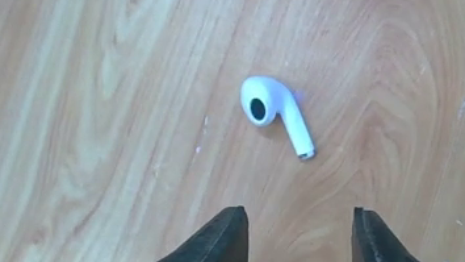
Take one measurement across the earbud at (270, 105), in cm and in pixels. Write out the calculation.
Real size ≈ 2.7 cm
Edges: (242, 84), (309, 134)
Size in the image = √((309 − 242)² + (134 − 84)²) = 84 px
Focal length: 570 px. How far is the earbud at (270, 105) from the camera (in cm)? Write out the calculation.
Distance from the camera = focal length × real size / size in the image = 570 × 2.7 / 84 = 18.3 cm
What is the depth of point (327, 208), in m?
0.189
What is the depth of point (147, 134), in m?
0.193
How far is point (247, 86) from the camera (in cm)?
18.0
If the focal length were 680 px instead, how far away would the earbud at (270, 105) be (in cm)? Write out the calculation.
Distance from the camera = focal length × real size / size in the image = 680 × 2.7 / 84 = 21.9 cm
